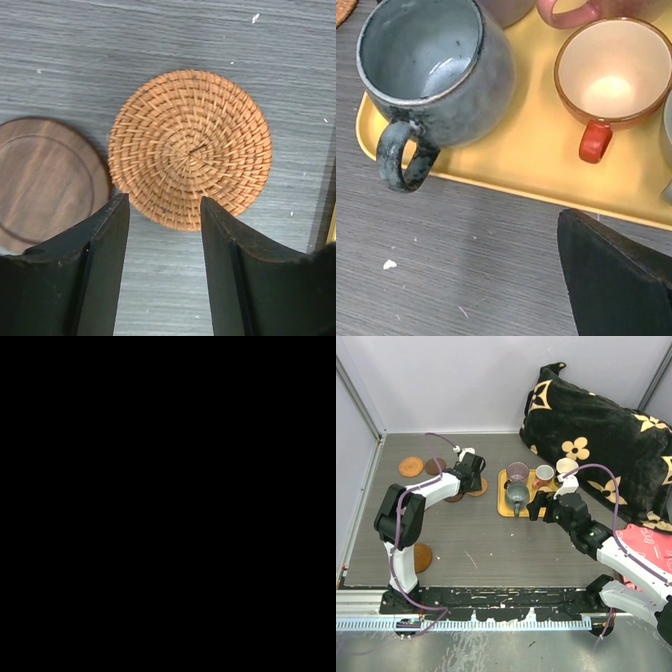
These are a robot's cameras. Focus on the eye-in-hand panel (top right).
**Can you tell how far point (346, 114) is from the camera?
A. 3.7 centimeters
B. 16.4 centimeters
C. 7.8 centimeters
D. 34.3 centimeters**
D

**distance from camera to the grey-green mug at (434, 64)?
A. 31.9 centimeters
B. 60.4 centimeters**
A

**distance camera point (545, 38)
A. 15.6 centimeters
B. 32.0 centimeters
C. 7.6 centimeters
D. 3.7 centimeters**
B

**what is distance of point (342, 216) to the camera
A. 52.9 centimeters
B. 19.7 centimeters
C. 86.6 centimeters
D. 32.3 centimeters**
D

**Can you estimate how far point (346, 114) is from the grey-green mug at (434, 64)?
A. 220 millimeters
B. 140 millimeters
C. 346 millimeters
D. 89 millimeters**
D

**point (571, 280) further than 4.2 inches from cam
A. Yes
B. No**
A

